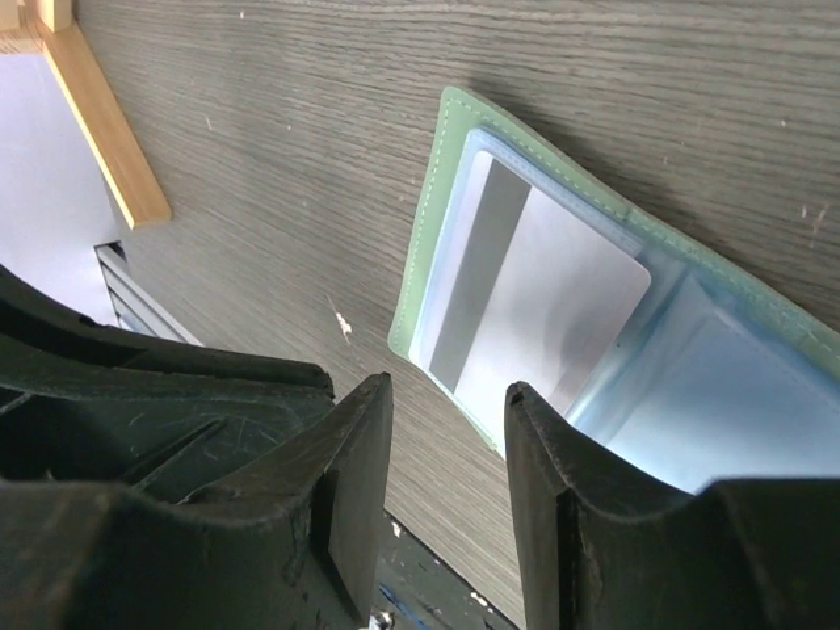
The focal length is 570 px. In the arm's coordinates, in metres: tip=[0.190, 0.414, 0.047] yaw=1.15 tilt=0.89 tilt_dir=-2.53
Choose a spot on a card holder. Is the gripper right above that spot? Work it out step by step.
Card holder: pixel (725, 390)
Going straight down, the gripper lands at: (508, 358)
Gap right in the image ≈ 0.060 m
Gap up in the image ≈ 0.018 m (measured parallel to the ground, though from here the point appears below the landing spot)
Image right, in the arm's axes = (cos(yaw), sin(yaw)) = (cos(1.15), sin(1.15)) = (0.408, 0.913)
Image up, in the arm's axes = (-sin(yaw), cos(yaw)) = (-0.913, 0.408)
Move = gap right × image right + gap up × image up = 0.060 × (0.408, 0.913) + 0.018 × (-0.913, 0.408) = (0.008, 0.062) m
New position = tip + move = (0.190, 0.414) + (0.008, 0.062) = (0.198, 0.476) m
Length of the move = √(0.008² + 0.062²) = 0.063 m
Lined up (within 0.02 m)? 0.063 ≥ 0.02, so no
